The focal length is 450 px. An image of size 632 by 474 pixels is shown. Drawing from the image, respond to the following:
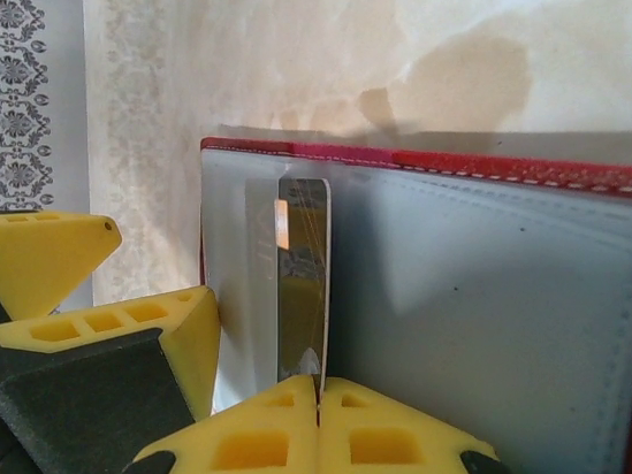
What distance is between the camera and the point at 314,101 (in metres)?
0.11

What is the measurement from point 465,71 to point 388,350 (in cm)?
5.3

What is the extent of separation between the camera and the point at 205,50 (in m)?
0.17

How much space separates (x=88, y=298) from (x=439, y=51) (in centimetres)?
55.4

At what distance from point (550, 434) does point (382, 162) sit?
55mm

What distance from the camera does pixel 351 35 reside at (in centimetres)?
9.9

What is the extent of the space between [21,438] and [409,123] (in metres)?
0.10

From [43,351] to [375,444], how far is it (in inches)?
3.03

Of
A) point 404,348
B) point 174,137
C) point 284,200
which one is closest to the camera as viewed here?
point 404,348

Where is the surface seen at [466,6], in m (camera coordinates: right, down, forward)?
(0.025, -0.038, 0.073)

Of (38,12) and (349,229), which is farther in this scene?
(38,12)

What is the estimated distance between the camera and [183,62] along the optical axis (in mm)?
200

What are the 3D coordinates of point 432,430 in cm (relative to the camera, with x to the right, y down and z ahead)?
(1.8, 3.0, 6.9)

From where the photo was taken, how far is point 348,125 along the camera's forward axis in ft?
0.34

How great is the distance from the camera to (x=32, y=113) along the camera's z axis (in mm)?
523

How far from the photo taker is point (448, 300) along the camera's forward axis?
0.251ft

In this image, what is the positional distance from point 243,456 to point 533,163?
0.06m

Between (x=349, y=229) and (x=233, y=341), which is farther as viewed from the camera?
(x=233, y=341)

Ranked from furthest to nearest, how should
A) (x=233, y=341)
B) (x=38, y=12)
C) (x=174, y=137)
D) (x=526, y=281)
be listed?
(x=38, y=12)
(x=174, y=137)
(x=233, y=341)
(x=526, y=281)

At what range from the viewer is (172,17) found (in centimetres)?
21.0

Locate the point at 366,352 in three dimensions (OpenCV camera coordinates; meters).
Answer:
(0.011, 0.025, 0.097)

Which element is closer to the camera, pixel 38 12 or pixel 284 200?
pixel 284 200

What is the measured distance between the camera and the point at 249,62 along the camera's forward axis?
0.14m
